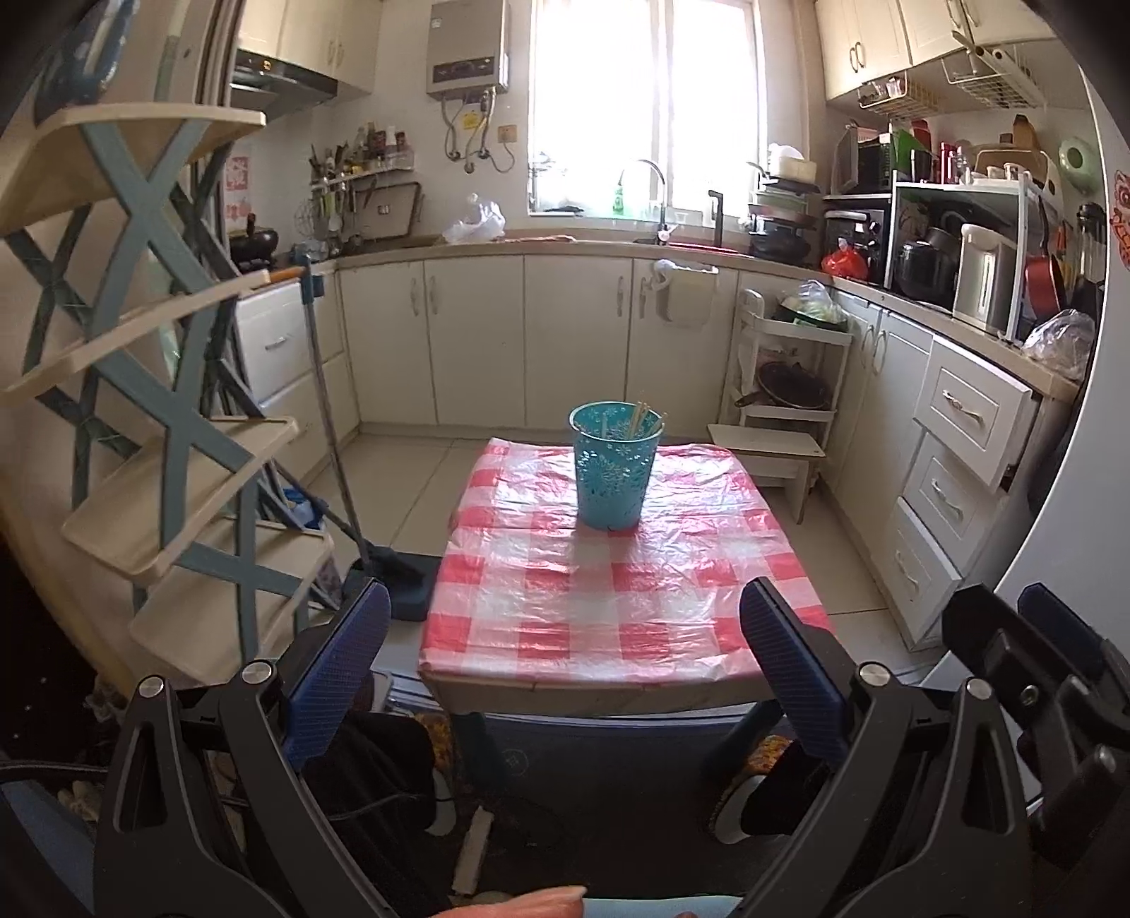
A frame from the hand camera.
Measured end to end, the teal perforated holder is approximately 20.0 centimetres.
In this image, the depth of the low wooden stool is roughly 121.1 centimetres.
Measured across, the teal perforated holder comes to 11.1 centimetres.
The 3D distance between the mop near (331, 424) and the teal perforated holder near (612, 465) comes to 51.0 centimetres.
